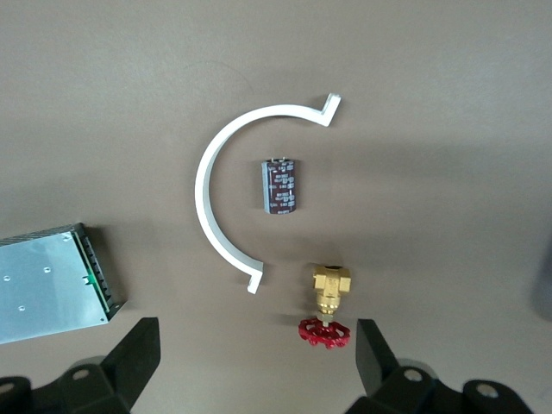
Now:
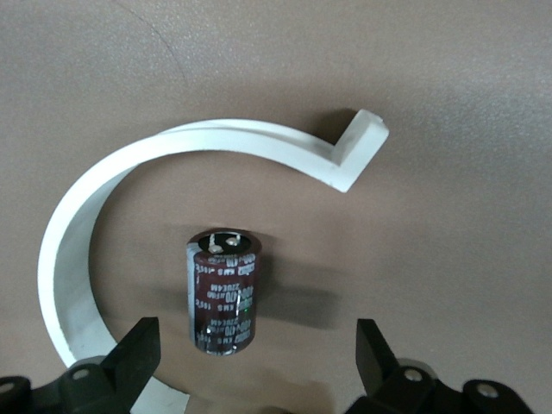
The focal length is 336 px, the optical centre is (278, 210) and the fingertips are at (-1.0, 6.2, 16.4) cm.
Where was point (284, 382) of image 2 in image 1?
[314, 245]
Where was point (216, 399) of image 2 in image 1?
[278, 263]
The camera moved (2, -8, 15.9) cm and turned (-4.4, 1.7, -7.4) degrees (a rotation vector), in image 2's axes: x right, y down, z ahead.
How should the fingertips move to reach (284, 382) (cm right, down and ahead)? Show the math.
In image 1: (314, 245)
Lens distortion: small
With the camera's turn undone = (314, 245) rotated by (4.4, -1.7, 7.4) degrees = (301, 223)
Shift in y = 223 − 382 = -159 px
Pixels from centre = 223 − 210 = 13 px
Depth = (focal length × move down − pixels from centre × move ahead) ÷ shift = (336 × (-8) − 13 × 15.9) ÷ (-159) = (-2688 − 206.7) ÷ (-159) = -2894.7 ÷ (-159) = 18.2 cm
Right of the camera = (x − centre x) × depth ÷ focal length = (284 − 278) × 18.2 ÷ 336 = 0.3 cm
Down from the camera = (y − centre y) × depth ÷ focal length = (382 − 210) × 18.2 ÷ 336 = 9.3 cm
Offset = (right, down, depth) − fingertips = (0.3, 9.3, 18.2) − (-1.0, 6.2, 16.4) = (1.3, 3.1, 1.8) cm
If I closed now, would that point be between the fingertips? no
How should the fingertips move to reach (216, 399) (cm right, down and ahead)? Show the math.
In image 1: (278, 263)
Lens distortion: small
With the camera's turn undone = (278, 263) rotated by (4.4, -1.7, 7.4) degrees = (263, 236)
Shift in y = 236 − 399 = -163 px
Pixels from centre = 236 − 210 = 26 px
Depth = (focal length × move down − pixels from centre × move ahead) ÷ shift = (336 × (-8) − 26 × 15.9) ÷ (-163) = (-2688 − 413.4) ÷ (-163) = -3101.4 ÷ (-163) = 19.0 cm
Right of the camera = (x − centre x) × depth ÷ focal length = (216 − 278) × 19.0 ÷ 336 = -3.5 cm
Down from the camera = (y − centre y) × depth ÷ focal length = (399 − 210) × 19.0 ÷ 336 = 10.7 cm
Offset = (right, down, depth) − fingertips = (-3.5, 10.7, 19.0) − (-1.0, 6.2, 16.4) = (-2.5, 4.5, 2.6) cm
If I closed now, would that point be between the fingertips? no
